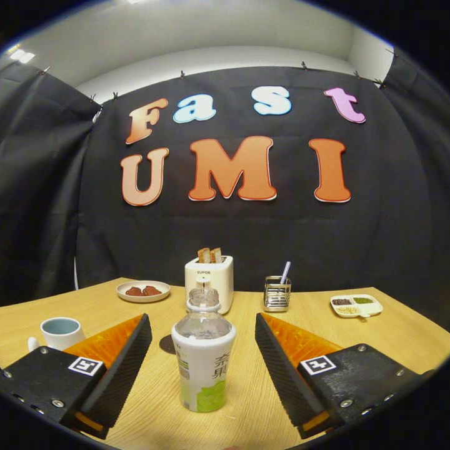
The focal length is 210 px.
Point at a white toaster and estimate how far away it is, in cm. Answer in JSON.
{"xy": [212, 274], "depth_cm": 49.0}
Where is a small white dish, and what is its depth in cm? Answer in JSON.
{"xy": [139, 299], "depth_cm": 57.5}
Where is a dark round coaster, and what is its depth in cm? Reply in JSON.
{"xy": [167, 344], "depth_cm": 33.6}
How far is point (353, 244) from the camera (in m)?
0.593
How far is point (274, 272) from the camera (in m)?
0.693
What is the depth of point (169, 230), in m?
0.840
